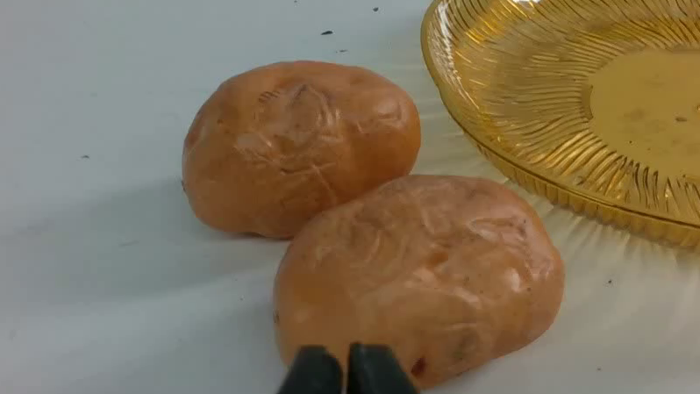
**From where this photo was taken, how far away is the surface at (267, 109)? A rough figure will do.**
27 centimeters.

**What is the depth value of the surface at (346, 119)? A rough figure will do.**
27 centimeters.

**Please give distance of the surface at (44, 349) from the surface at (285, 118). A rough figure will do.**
11 centimeters.

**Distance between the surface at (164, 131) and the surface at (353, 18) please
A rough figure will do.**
13 centimeters.

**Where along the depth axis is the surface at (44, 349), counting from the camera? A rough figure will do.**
27 centimeters.

